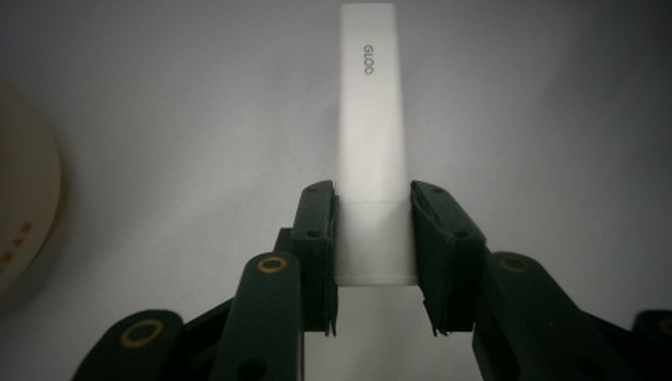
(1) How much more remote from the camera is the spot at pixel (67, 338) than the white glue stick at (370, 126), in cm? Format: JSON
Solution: {"value_cm": 3.6}
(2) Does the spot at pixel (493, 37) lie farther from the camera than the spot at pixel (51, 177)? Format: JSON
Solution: {"value": true}
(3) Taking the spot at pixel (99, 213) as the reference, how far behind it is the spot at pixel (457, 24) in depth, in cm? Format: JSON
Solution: {"value_cm": 3.1}
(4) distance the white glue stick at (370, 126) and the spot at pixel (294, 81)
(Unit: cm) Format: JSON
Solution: {"value_cm": 7.8}
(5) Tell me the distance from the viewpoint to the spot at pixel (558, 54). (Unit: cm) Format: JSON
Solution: {"value_cm": 16.3}
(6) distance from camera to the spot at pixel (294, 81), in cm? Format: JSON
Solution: {"value_cm": 15.2}
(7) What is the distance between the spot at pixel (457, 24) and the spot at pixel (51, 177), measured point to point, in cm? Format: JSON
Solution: {"value_cm": 18.0}
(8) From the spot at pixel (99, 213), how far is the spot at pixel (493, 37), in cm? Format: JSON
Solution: {"value_cm": 19.0}
